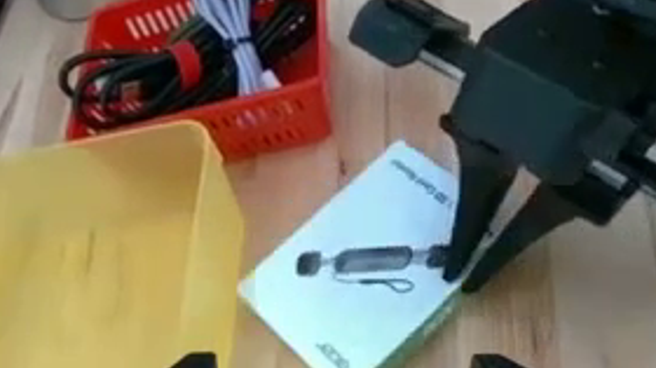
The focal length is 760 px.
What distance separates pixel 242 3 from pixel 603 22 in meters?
0.236

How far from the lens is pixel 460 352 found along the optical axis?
342 mm

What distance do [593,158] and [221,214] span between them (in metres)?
0.191

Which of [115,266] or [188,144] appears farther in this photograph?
[115,266]

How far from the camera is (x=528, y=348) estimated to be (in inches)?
13.19

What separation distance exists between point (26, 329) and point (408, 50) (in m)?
0.266

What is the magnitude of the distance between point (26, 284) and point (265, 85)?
0.609 ft

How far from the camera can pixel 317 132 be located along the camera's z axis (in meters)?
0.430

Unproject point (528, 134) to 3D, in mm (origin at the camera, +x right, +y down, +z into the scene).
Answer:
(66, -16, 260)

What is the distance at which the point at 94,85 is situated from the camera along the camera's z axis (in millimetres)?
427

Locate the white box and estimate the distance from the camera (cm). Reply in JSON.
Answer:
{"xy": [361, 287], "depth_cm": 36.3}

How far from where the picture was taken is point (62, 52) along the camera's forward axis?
567 mm

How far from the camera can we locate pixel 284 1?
459mm

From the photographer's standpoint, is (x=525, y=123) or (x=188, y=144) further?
(x=188, y=144)

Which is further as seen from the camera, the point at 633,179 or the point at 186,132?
the point at 186,132

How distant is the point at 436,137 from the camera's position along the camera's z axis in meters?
0.419

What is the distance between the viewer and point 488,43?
26.0 centimetres

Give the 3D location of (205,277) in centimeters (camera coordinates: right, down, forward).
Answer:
(-5.8, 4.4, 35.3)
